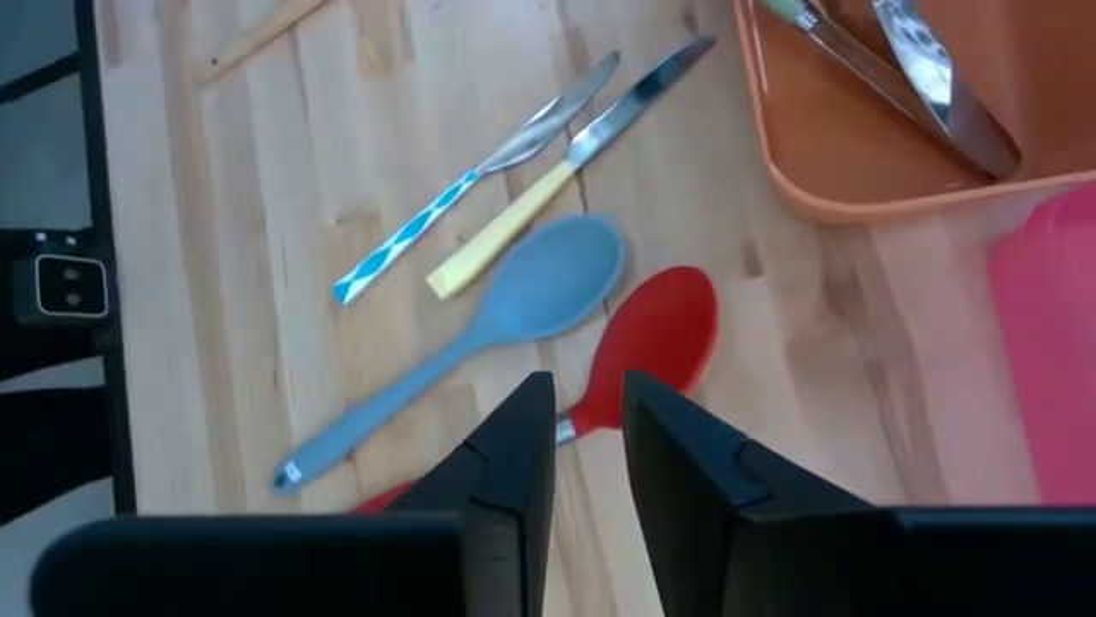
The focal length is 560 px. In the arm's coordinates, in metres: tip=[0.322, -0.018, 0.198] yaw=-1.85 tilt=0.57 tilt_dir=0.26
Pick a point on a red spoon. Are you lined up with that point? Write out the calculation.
Red spoon: at (648, 340)
Spot straight below the gripper: (685, 385)
Gap right in the picture ≈ -0.016 m
Gap up in the picture ≈ 0.023 m
Picture right, in the arm's axes = (cos(yaw), sin(yaw)) = (cos(-1.85), sin(-1.85)) = (-0.276, -0.961)
Picture up, in the arm's axes = (-sin(yaw), cos(yaw)) = (0.961, -0.276)
Move = gap right × picture right + gap up × picture up = -0.016 × (-0.276, -0.961) + 0.023 × (0.961, -0.276) = (0.027, 0.009) m
Target = tip + move = (0.322, -0.018) + (0.027, 0.009) = (0.349, -0.009) m
Length of the move = √(0.027² + 0.009²) = 0.028 m
Lined up (within 0.02 m)? 0.028 ≥ 0.02, so no
